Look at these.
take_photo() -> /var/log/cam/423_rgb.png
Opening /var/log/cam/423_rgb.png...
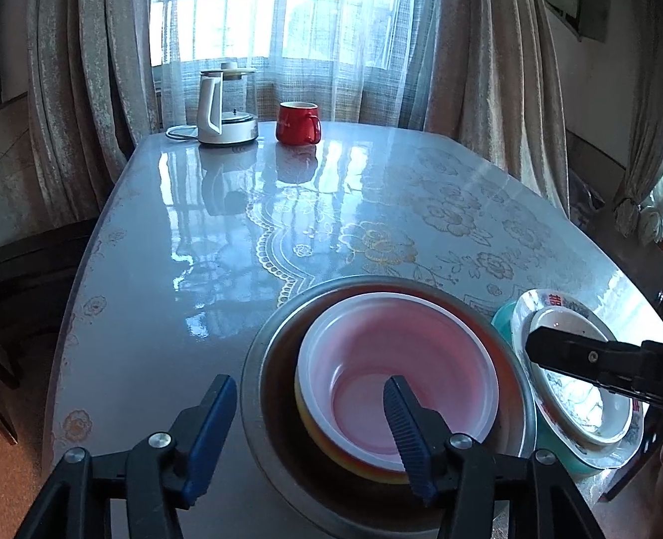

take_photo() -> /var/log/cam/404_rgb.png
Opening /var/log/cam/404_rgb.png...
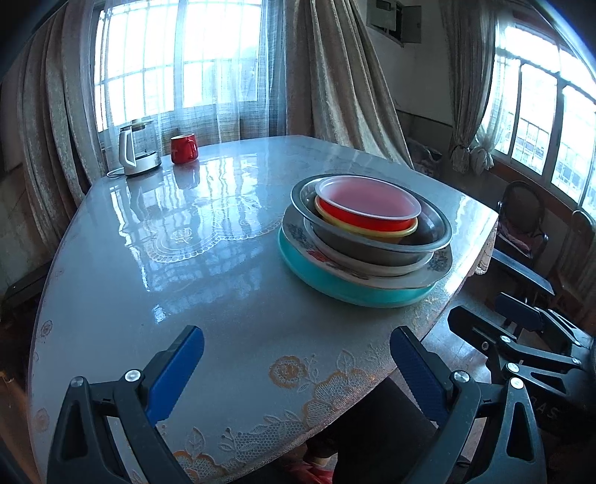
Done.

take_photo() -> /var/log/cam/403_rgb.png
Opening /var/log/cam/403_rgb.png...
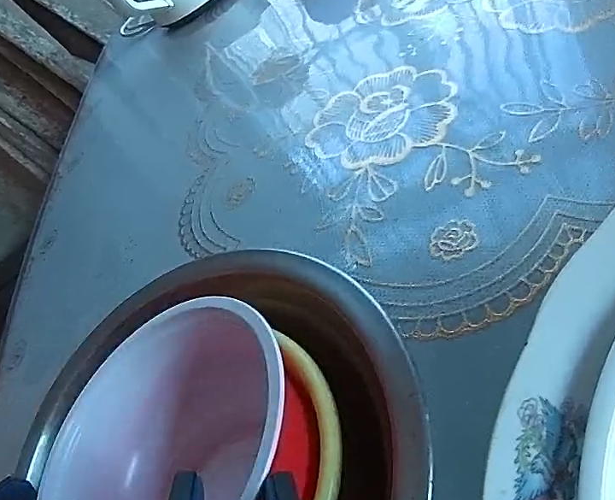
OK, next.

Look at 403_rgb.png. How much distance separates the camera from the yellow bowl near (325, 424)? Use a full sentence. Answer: The yellow bowl near (325, 424) lies at roughly 12.9 centimeters from the camera.
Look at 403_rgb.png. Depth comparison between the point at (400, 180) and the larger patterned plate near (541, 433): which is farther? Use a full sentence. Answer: Of the point at (400, 180) and the larger patterned plate near (541, 433), the one sitting further away is the point at (400, 180).
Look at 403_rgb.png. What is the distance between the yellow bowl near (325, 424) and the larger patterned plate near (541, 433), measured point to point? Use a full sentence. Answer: A string stretched from the yellow bowl near (325, 424) to the larger patterned plate near (541, 433) would measure 5.6 centimeters.
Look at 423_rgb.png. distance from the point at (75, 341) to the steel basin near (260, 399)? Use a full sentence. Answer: The estimated distance from the steel basin near (260, 399) to the point at (75, 341) is 19.3 centimeters.
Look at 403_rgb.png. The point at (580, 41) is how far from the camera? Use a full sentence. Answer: Seen from the camera, the point at (580, 41) lies at a depth of 24.5 centimeters.
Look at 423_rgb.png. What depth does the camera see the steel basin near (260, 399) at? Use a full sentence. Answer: The camera sees the steel basin near (260, 399) at a depth of 13.5 centimeters.
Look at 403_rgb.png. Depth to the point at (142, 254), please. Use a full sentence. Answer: The distance from the camera to the point at (142, 254) comes out to 33.3 centimeters.
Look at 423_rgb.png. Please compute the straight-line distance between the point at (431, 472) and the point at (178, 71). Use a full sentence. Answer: The point at (178, 71) lies at a distance from the point at (431, 472) of about 109.6 centimeters.
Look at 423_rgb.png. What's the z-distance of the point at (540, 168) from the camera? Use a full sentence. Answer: The z-distance from the camera to the point at (540, 168) is 119.2 centimeters.
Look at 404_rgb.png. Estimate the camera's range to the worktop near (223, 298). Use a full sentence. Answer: The worktop near (223, 298) appears at a camera distance of 20.8 centimeters.
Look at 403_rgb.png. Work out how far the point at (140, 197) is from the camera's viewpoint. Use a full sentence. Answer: In camera coordinates, the point at (140, 197) has a depth of 38.3 centimeters.
